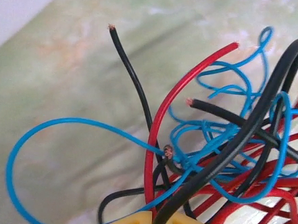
Depth estimate for the spot at pixel (291, 38), please. (in centimetres) Answer: 20 centimeters
At what distance from the camera does the spot at pixel (296, 191) appear? (in centimetres) Answer: 13 centimeters
Can you tell how far the spot at pixel (105, 19) is from the camera? (in centimetres) Answer: 18 centimeters
Estimate depth: the spot at pixel (232, 36). (in centimetres) Answer: 19 centimeters
Say whether the spot at pixel (95, 31) is located less than 40 centimeters from the camera that shot this. Answer: yep
